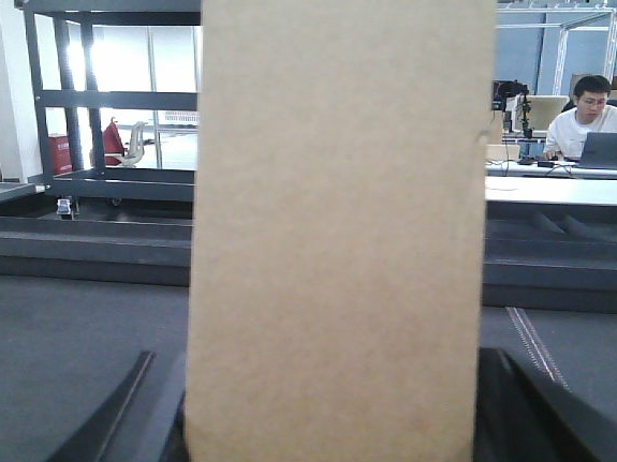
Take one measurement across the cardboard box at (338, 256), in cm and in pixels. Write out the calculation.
Physical size: about 5.0 cm
Endpoints: (192, 250), (482, 263)
Size in the image = sqrt((482 - 192)^2 + (263 - 250)^2) = 290 px
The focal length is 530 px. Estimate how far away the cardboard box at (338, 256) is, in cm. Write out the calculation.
Distance from the camera = focal length * physical size / size in the image = 530 * 5.0 / 290 = 9.1 cm
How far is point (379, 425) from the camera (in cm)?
9.1
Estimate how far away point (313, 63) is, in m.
0.091
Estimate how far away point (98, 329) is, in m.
0.830
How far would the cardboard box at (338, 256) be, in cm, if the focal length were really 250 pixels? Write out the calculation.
Distance from the camera = focal length * physical size / size in the image = 250 * 5.0 / 290 = 4.3 cm
